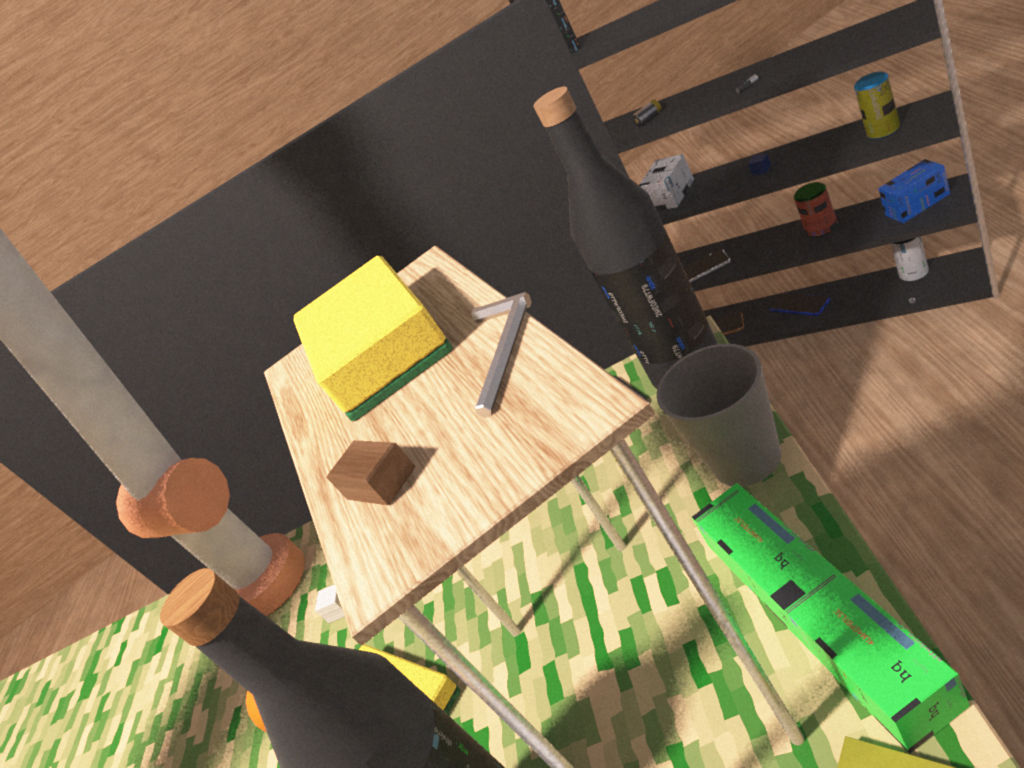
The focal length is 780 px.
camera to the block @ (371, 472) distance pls 32.3 cm
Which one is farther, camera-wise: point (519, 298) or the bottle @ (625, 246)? The bottle @ (625, 246)
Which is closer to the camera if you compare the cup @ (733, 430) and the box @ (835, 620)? The box
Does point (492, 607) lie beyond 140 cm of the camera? No
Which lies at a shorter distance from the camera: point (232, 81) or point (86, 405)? Point (86, 405)
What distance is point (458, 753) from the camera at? 43.7 cm
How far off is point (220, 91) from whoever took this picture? 257.2 cm
